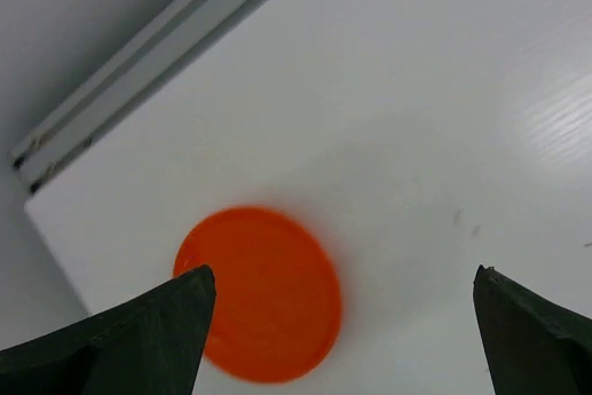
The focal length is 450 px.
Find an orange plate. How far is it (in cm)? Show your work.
Location: (275, 324)
Edges: (229, 209), (295, 378)
Apparent span = sqrt((295 - 229)**2 + (378 - 209)**2) = 181 px
Physical span ~ 14.9 cm
Distance from the camera = focal length * physical span / apparent span = 450 * 14.9 / 181 = 37.0 cm
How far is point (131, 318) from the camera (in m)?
0.098
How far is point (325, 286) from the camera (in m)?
0.356
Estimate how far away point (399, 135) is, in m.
0.330
